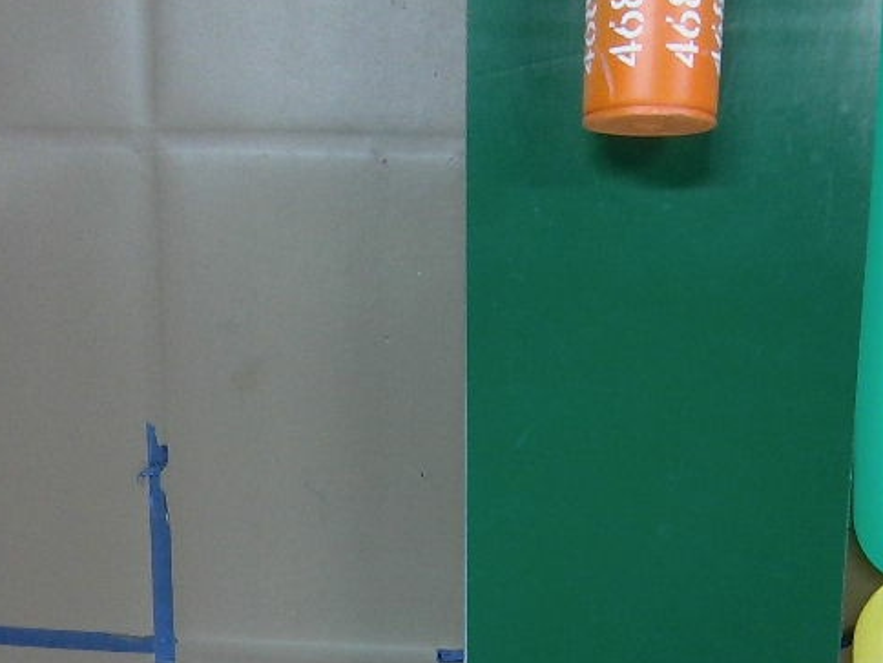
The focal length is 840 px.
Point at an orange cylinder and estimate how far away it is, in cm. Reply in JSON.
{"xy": [654, 37], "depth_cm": 26.7}
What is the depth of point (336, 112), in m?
0.382
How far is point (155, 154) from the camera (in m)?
0.391
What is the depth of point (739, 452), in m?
0.321
